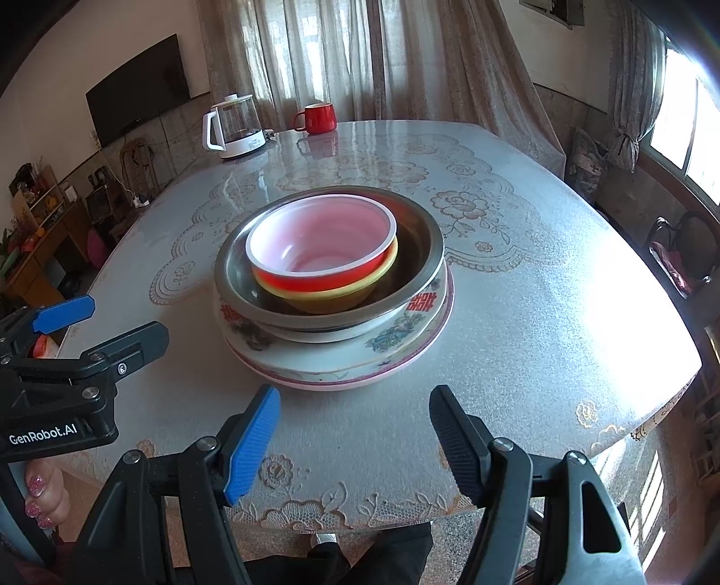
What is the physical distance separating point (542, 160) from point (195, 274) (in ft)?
7.062

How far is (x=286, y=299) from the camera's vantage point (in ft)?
0.579

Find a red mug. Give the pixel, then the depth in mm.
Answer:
[317,119], 617 mm

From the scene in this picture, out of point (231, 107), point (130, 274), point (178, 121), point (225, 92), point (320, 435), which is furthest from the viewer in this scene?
point (178, 121)

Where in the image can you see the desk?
(563, 314)

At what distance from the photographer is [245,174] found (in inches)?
19.62

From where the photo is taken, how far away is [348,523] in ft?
0.444

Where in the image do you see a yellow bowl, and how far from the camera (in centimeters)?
(335, 294), 17.2 centimeters

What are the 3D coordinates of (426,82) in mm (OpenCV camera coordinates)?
(460, -1485, 1255)

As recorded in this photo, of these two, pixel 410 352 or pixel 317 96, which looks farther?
pixel 317 96

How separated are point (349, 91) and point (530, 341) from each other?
1920 mm

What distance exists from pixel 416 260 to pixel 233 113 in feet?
2.211

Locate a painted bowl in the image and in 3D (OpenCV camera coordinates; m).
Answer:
[396,332], at (0.027, 0.012, 0.177)

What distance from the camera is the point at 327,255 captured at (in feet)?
0.820

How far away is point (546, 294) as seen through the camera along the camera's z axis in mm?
238

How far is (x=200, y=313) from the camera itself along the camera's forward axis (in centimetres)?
25.4

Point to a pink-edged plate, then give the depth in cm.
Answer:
[384, 368], 16.7 cm

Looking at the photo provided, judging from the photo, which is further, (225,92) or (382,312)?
(225,92)

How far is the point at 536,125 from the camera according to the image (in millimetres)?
1283

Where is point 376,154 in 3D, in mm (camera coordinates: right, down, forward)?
(46, -327, 498)

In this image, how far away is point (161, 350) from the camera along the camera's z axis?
0.123 m

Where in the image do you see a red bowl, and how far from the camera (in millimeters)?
(322,251), 249 millimeters

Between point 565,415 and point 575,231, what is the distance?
0.313 metres
